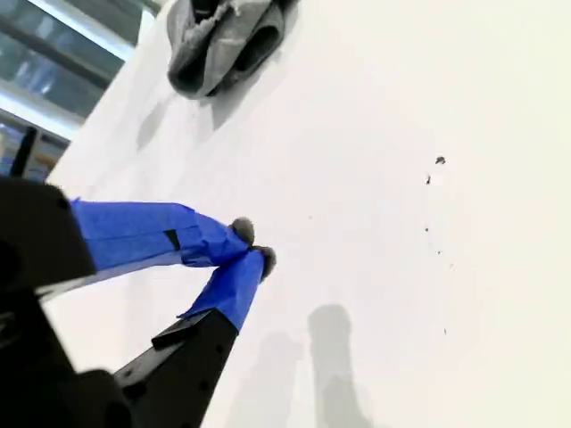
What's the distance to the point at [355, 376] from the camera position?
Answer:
14.4 cm.
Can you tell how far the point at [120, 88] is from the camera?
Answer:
60.3 cm.
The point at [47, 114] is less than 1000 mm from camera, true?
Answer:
No.
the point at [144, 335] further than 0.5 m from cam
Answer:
No.
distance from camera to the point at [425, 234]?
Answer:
14.6 cm.
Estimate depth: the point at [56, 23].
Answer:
213.7 cm.
